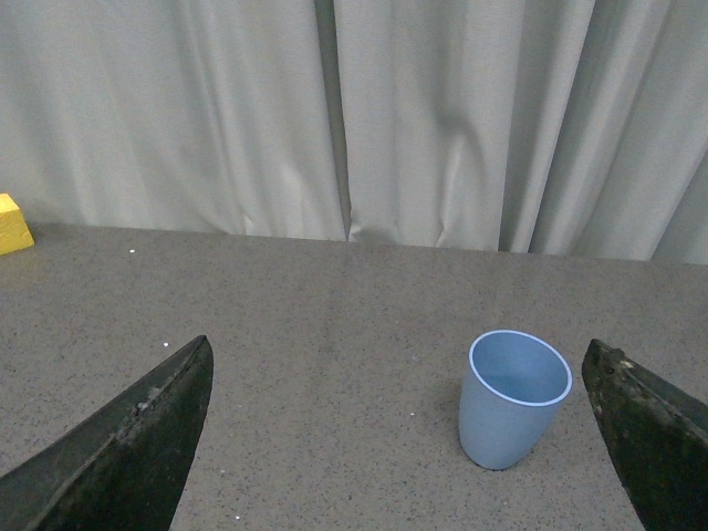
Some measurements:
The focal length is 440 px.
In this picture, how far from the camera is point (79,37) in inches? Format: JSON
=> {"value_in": 20.3}
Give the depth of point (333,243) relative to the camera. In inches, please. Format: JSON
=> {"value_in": 27.1}
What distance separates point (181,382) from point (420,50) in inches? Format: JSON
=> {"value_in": 21.9}
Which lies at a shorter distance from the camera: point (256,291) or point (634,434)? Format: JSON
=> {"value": "point (634,434)"}
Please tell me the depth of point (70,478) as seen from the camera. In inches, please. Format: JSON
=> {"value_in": 2.3}
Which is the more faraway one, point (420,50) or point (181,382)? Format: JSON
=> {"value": "point (420,50)"}
